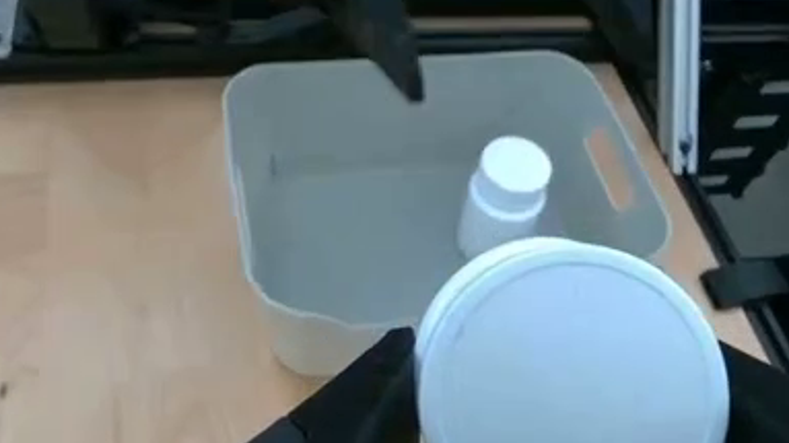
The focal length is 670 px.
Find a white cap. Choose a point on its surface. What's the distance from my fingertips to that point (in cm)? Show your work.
Where the fingertips would meet: at (535, 349), depth ≈ 11.0 cm
White cap: at (571, 361), depth ≈ 7.7 cm
Ahead = object depth - fingertip depth = 7.7 - 11.0 = -3.3 cm
Right of the fingertips ≈ 0.1 cm
Down from the fingertips ≈ -0.4 cm
Total distance = √(ahead² + right² + down²) = √((-3.3)² + 0.1² + (-0.4)²) = 3.3 cm
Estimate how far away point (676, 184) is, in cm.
44.7
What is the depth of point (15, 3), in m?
0.379
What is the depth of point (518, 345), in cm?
7.7
